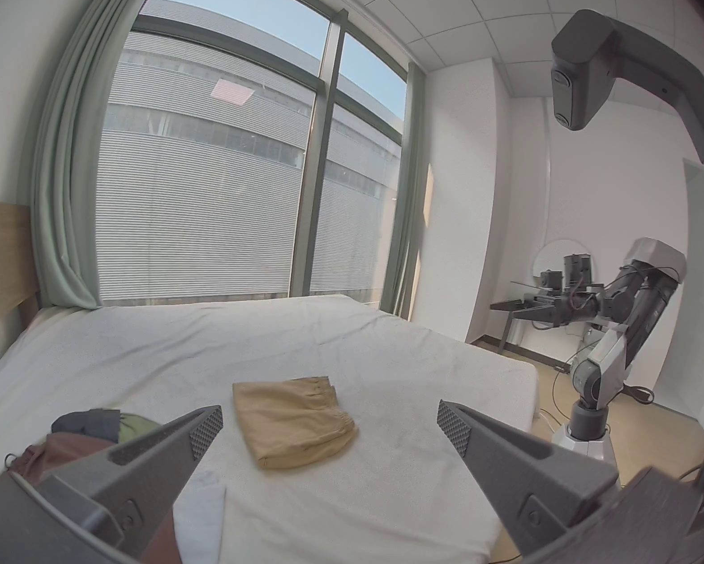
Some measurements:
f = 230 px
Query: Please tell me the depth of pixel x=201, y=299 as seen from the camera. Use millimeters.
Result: 1224 mm.
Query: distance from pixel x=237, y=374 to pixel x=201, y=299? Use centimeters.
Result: 86.8 cm.
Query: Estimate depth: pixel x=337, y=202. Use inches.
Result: 70.1 in.
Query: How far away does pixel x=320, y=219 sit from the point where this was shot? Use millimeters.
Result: 1690 mm.
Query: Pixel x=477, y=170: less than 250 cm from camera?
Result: Yes.
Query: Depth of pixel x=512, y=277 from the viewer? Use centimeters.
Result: 230.2 cm.
